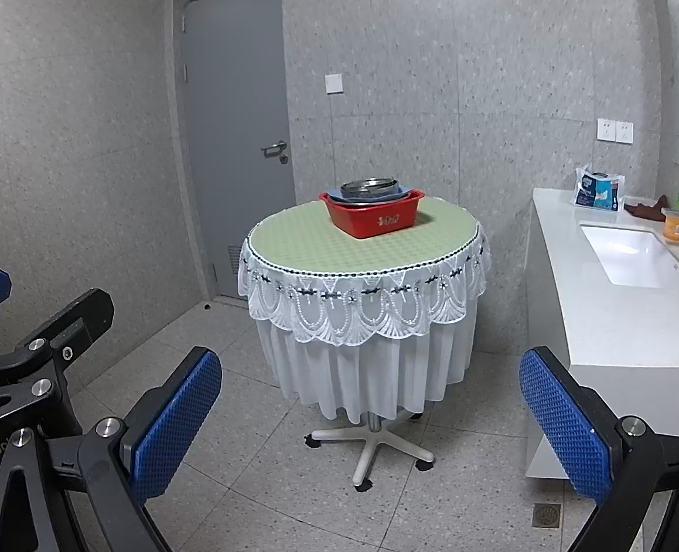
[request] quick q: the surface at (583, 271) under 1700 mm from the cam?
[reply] yes
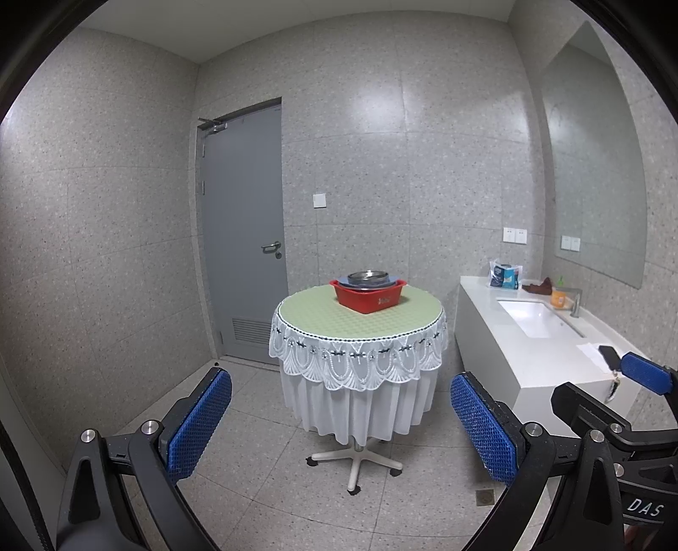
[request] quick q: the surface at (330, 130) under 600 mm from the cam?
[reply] no
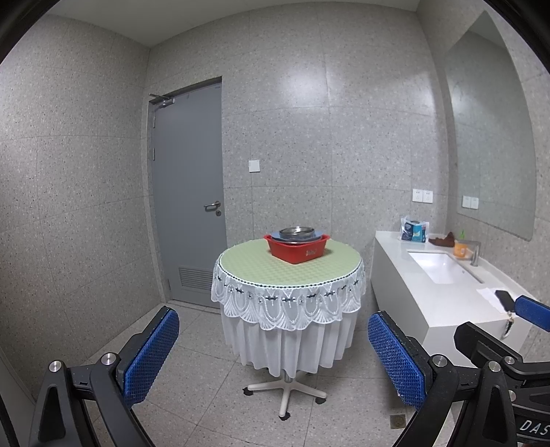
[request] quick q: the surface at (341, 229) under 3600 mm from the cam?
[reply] yes
